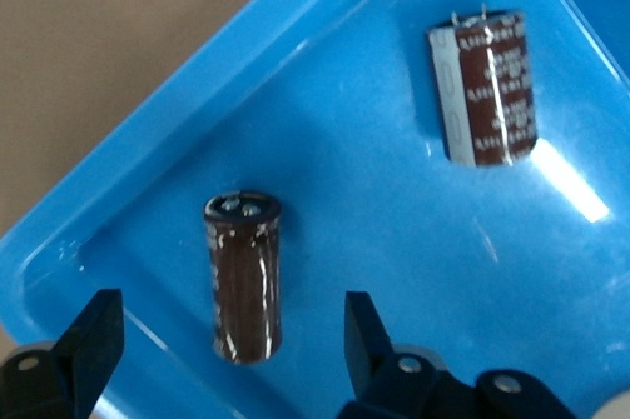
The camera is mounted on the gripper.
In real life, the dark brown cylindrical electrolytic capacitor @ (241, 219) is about 7 cm long.
